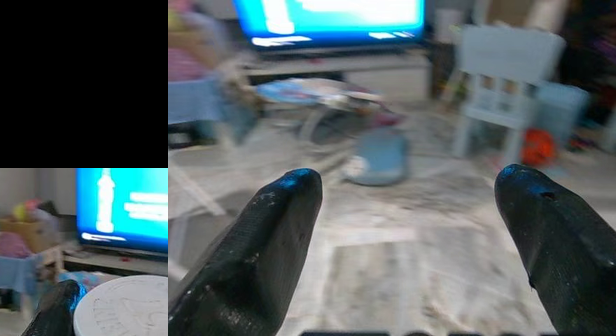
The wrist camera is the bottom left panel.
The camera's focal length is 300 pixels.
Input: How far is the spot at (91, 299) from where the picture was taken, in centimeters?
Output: From where the picture was taken, the spot at (91, 299) is about 7.8 centimeters away.
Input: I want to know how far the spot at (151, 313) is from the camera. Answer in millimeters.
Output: The camera sees the spot at (151, 313) at a depth of 71 millimeters.
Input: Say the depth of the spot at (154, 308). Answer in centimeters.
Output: The depth of the spot at (154, 308) is 7.2 centimeters.
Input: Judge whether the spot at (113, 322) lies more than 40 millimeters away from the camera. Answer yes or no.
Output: Yes.
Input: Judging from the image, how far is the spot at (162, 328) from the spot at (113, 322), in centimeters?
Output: Measured point to point, the spot at (162, 328) and the spot at (113, 322) are 1.1 centimeters apart.
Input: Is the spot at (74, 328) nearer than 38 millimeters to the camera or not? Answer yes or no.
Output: No.
